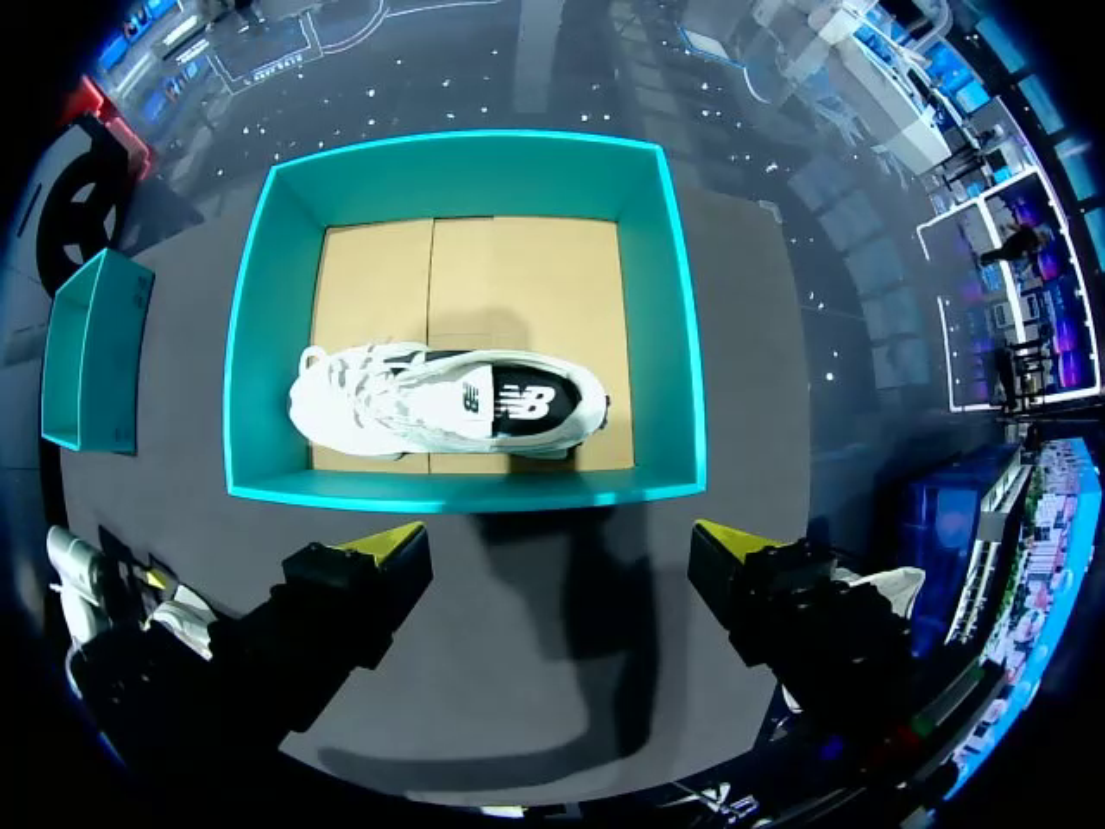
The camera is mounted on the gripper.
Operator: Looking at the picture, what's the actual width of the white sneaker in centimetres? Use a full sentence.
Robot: Edge to edge, the white sneaker spans 7.6 centimetres.
